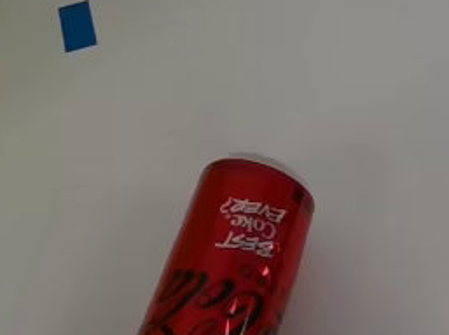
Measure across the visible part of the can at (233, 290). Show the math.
Actual span ~ 5.0 cm
Edge pixels: (165, 268), (285, 308)
Span in pixels = sqrt((285 - 165)**2 + (308 - 268)**2) = 126 px
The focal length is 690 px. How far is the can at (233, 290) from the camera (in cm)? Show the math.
Depth = focal length * actual span / span in pixels = 690 * 5.0 / 126 = 27.4 cm
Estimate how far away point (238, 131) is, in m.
0.358
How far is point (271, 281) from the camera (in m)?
0.269
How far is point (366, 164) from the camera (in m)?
0.341
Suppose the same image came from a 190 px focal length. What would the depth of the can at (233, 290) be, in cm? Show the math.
Depth = focal length * actual span / span in pixels = 190 * 5.0 / 126 = 7.5 cm
